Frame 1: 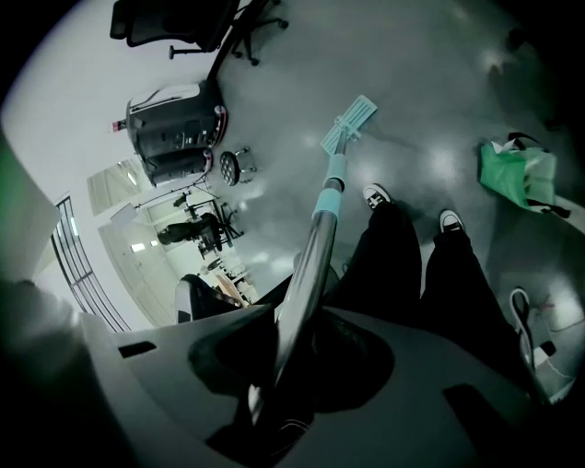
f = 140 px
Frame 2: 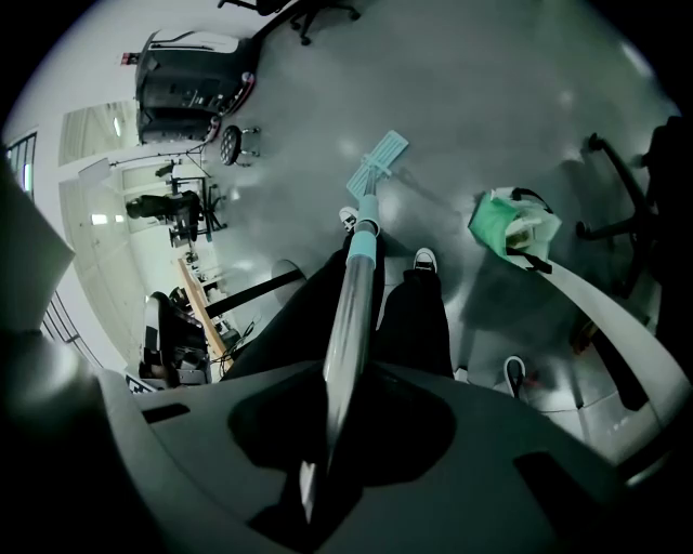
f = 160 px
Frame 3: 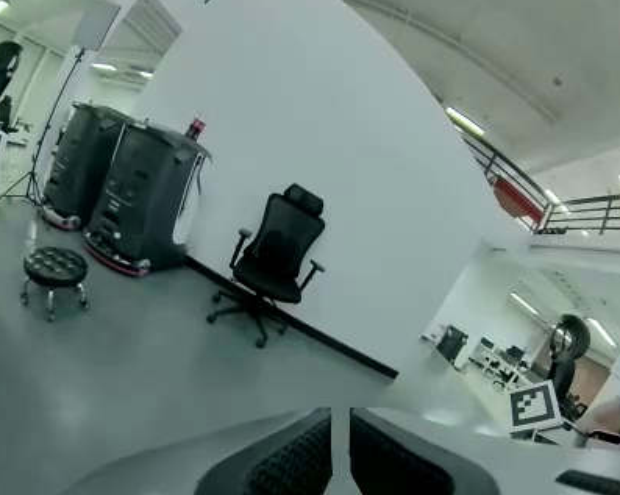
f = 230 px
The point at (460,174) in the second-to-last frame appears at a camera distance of 20.4 inches.
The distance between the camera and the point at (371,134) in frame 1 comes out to 21.5 inches.
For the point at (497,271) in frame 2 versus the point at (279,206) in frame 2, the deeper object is the point at (279,206) in frame 2.
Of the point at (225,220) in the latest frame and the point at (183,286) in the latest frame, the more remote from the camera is the point at (225,220) in the latest frame.
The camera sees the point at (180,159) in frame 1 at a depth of 63.0 inches.
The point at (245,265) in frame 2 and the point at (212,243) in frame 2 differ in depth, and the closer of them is the point at (245,265) in frame 2.
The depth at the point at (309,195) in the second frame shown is 37.7 inches.
